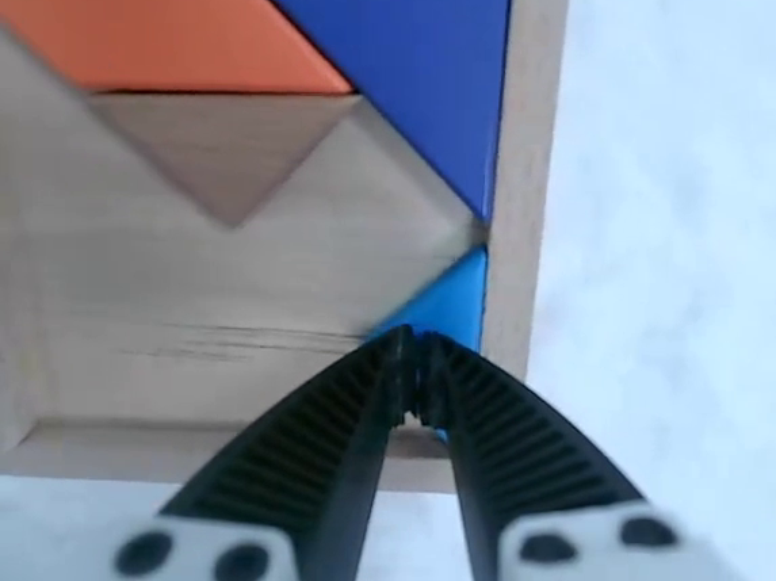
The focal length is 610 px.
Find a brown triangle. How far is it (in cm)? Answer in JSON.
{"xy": [224, 152], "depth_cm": 11.5}
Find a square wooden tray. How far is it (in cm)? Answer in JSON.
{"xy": [530, 138], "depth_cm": 11.0}
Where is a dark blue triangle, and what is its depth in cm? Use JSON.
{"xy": [392, 31], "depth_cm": 10.3}
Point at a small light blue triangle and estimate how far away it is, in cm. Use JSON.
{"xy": [455, 295], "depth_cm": 12.3}
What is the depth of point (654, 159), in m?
0.119
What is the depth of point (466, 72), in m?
0.105
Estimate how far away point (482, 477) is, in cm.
9.1
